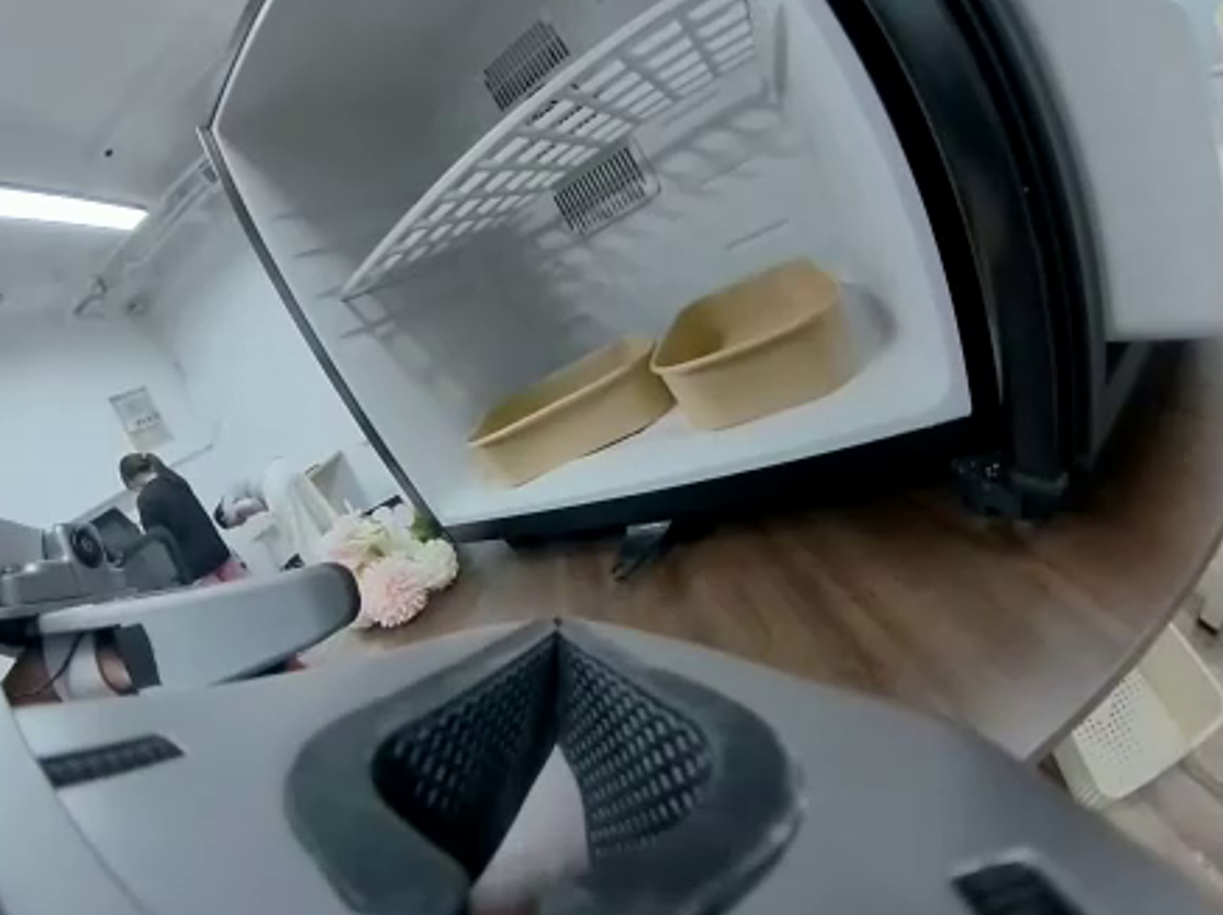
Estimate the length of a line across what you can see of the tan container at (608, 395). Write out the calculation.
Physical span ~ 14.0 cm
Edges: (483, 458), (651, 374)
Span in pixels = sqrt((651 - 483)**2 + (458 - 374)**2) = 188 px
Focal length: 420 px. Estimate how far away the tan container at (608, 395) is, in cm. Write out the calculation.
Distance = focal length * physical span / span in pixels = 420 * 14.0 / 188 = 31.3 cm
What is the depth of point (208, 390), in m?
3.448
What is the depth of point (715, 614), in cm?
19.8
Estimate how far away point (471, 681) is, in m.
0.076
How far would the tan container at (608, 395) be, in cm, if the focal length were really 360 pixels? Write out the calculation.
Distance = focal length * physical span / span in pixels = 360 * 14.0 / 188 = 26.8 cm
